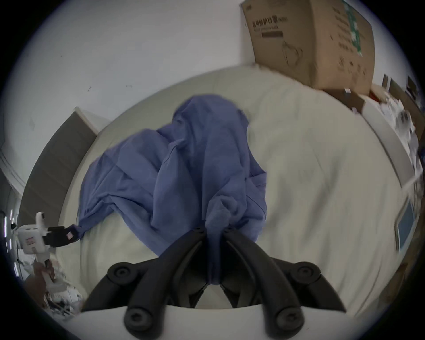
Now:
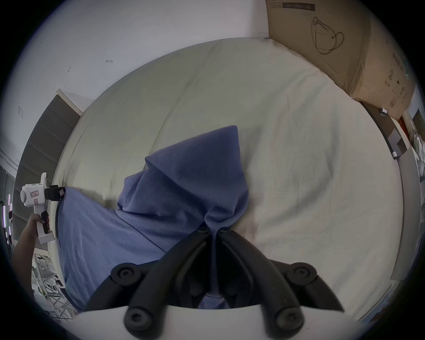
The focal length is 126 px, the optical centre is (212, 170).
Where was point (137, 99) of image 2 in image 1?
[172, 104]
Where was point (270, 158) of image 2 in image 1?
[265, 110]
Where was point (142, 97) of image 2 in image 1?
[177, 103]
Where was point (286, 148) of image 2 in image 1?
[272, 106]
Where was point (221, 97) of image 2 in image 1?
[233, 94]
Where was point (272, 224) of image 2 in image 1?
[274, 129]
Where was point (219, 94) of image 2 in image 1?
[232, 94]
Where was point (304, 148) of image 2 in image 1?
[281, 105]
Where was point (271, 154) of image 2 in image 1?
[265, 109]
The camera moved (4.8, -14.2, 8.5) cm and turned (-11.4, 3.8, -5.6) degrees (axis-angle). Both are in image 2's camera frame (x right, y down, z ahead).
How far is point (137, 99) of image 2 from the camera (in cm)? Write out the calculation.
Match in image 1: (172, 104)
Lens distortion: too large to triangulate
Depth ≈ 24.4 cm
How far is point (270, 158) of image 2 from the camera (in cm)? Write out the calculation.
Match in image 1: (265, 110)
Lens distortion: too large to triangulate
Depth ≈ 11.8 cm
